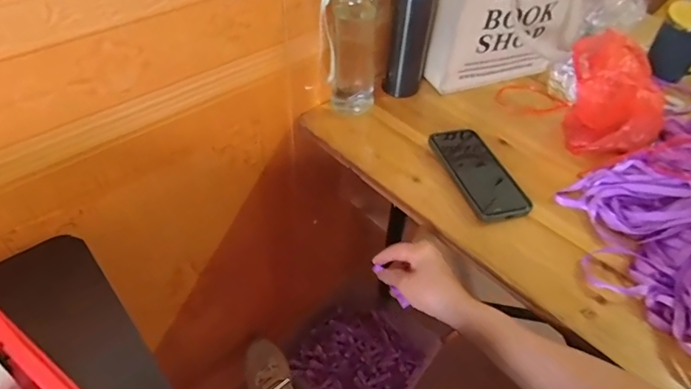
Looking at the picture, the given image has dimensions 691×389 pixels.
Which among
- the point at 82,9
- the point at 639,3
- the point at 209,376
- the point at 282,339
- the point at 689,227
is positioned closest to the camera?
the point at 82,9

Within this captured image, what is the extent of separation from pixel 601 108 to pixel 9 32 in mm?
743

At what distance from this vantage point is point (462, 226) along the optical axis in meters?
0.546

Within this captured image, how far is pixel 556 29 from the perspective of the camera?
739 mm

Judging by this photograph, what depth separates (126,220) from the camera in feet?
1.919

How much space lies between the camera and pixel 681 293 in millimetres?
467

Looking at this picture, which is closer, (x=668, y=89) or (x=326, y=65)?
(x=326, y=65)

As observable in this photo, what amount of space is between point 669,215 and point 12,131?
714 millimetres

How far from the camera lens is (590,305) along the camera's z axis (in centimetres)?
48.1

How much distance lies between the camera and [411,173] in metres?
0.618

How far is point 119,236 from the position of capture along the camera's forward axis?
0.591 m

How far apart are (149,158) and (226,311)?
0.587m

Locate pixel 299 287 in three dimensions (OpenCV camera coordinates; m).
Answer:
(-0.117, 0.236, 1.114)

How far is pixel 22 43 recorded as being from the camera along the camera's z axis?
0.388 m

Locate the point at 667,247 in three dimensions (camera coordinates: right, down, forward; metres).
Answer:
(0.364, 0.060, 0.507)

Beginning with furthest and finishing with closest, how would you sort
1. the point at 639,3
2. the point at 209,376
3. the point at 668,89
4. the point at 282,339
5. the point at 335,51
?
the point at 282,339, the point at 209,376, the point at 639,3, the point at 668,89, the point at 335,51

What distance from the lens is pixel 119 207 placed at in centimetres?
56.6

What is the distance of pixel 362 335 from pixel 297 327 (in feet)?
0.614

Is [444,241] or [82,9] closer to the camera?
[82,9]

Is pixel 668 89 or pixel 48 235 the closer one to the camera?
pixel 48 235

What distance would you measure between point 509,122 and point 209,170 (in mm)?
470

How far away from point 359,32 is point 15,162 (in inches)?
18.01

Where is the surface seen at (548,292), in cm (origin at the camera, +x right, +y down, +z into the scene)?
(22.2, 10.8, 48.8)
